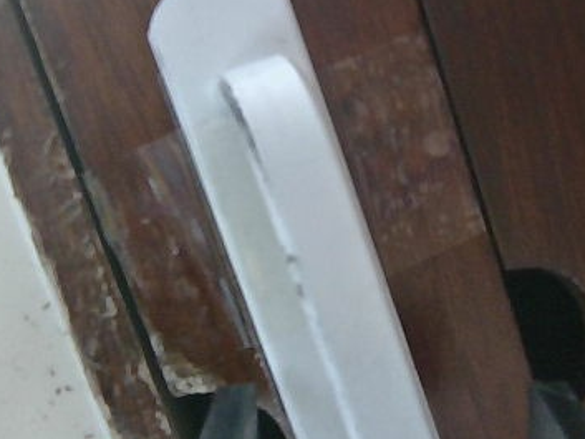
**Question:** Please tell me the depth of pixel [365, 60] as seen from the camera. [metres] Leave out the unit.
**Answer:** 0.166

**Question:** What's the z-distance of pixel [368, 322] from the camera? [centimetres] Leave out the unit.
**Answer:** 13.4

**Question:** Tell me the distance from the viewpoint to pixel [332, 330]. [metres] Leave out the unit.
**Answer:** 0.133

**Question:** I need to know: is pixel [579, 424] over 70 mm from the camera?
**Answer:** yes

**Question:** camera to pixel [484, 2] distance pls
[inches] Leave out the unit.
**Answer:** 6.7

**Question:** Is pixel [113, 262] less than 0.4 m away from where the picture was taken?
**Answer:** yes

